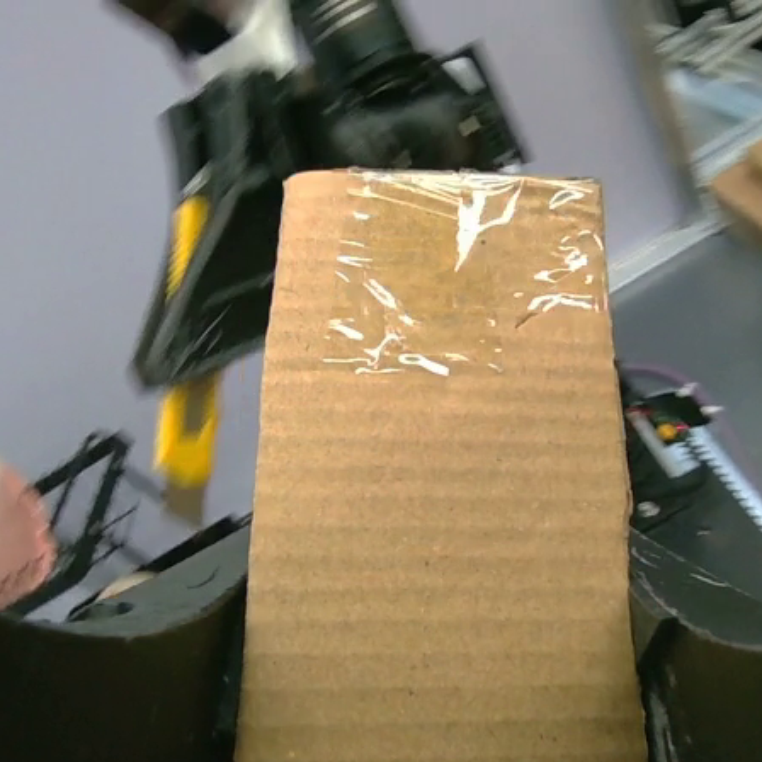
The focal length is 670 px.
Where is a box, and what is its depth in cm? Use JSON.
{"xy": [437, 653], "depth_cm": 8.1}
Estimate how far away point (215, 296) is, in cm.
25.3
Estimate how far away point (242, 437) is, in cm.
92.0
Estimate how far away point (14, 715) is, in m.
0.04
